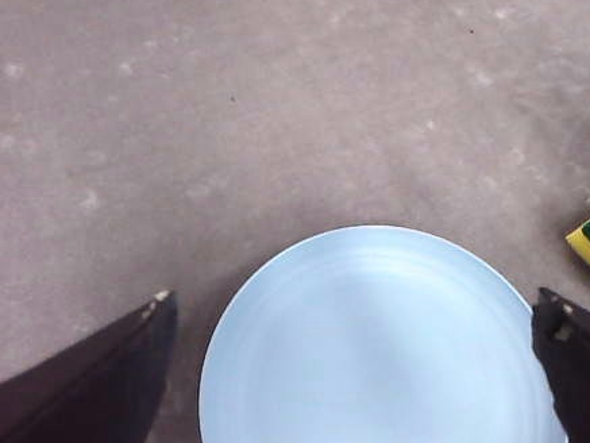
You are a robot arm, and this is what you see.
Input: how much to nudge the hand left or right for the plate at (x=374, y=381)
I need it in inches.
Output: Just about 0.4 inches right.
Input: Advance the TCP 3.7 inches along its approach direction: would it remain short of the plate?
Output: Yes
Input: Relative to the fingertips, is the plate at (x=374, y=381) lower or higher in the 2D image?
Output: In the 2D image, the plate at (x=374, y=381) appears lower than the fingertips.
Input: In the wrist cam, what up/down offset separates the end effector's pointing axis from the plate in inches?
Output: Just 6.3 inches down.
